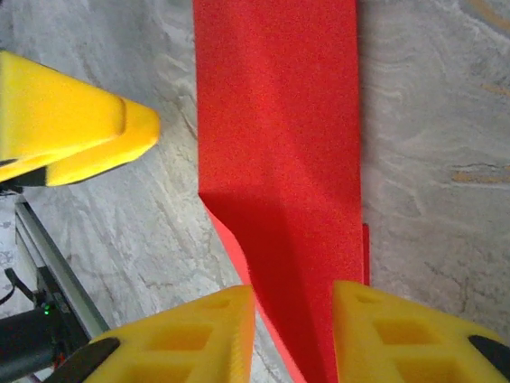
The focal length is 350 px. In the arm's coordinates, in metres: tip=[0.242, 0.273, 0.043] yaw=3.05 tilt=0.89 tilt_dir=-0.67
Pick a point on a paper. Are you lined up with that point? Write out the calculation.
Paper: at (280, 112)
Spot straight below the gripper: (347, 279)
Error right in the image ~ -0.027 m
Error up in the image ~ 0.055 m
Image right, in the arm's axes = (cos(yaw), sin(yaw)) = (cos(3.05), sin(3.05)) = (-0.996, 0.091)
Image up, in the arm's axes = (-sin(yaw), cos(yaw)) = (-0.091, -0.996)
Move = error right * image right + error up * image up = -0.027 * (-0.996, 0.091) + 0.055 * (-0.091, -0.996) = (0.022, -0.057) m
Target = tip + move = (0.242, 0.273) + (0.022, -0.057) = (0.264, 0.216) m
Length of the move = sqrt(0.022**2 + (-0.057)**2) = 0.061 m
Lined up (within 0.02 m)? 0.061 >= 0.02, so no
